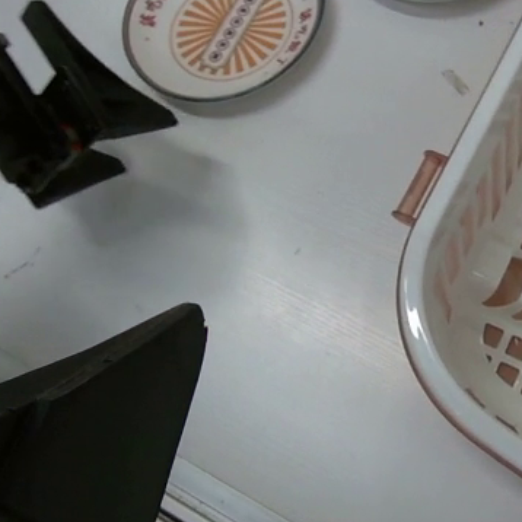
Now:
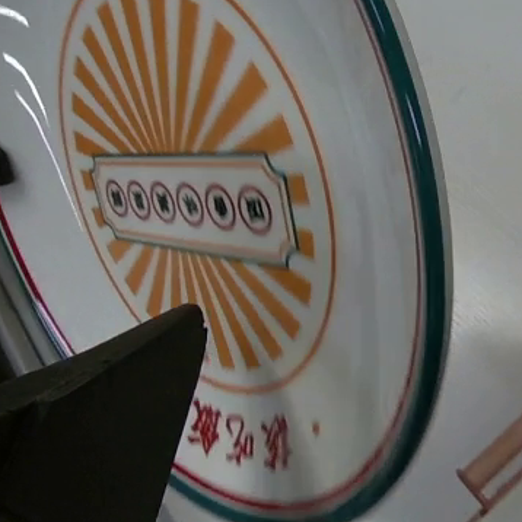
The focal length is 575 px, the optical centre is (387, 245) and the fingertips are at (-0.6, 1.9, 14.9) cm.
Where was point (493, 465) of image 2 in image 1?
[416, 197]
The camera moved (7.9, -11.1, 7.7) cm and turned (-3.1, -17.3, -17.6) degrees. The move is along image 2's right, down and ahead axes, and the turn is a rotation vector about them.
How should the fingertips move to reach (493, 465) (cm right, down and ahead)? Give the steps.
Same point in image 1: (416, 197)
Lens distortion: small
Corrected for the turn = (416, 197) rotated by (3.1, 17.3, 17.6) degrees = (616, 201)
Shift in y = 201 − 465 = -264 px
Pixels from centre = 201 − 245 = -44 px
Depth = (focal length × move down − pixels from centre × move ahead) / shift = (575 × (-11.1) − (-44) × 7.7) / (-264) = (-6382.5 − (-338.8)) / (-264) = -6043.7 / (-264) = 22.9 cm
Right of the camera = (x − centre x) × depth / focal length = (493 − 387) × 22.9 / 575 = 4.2 cm
Down from the camera = (y − centre y) × depth / focal length = (465 − 245) × 22.9 / 575 = 8.8 cm
From the fingertips = (right, down, depth) − fingertips = (4.2, 8.8, 22.9) − (-0.6, 1.9, 14.9) = (4.8, 6.9, 8.0) cm
Would closing now pinch that exact spot? no
